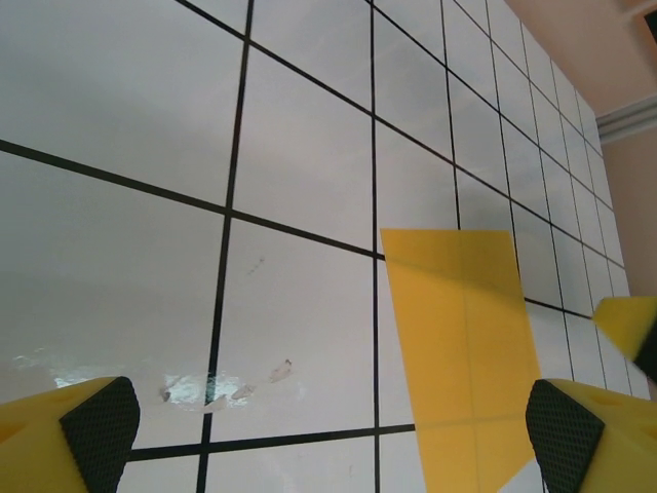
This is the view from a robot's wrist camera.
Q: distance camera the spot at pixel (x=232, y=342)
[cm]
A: ~17.6 centimeters
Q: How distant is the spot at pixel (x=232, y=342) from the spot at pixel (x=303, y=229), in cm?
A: ~7.1 centimeters
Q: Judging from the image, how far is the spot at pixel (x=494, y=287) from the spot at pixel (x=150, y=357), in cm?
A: ~28.2 centimeters
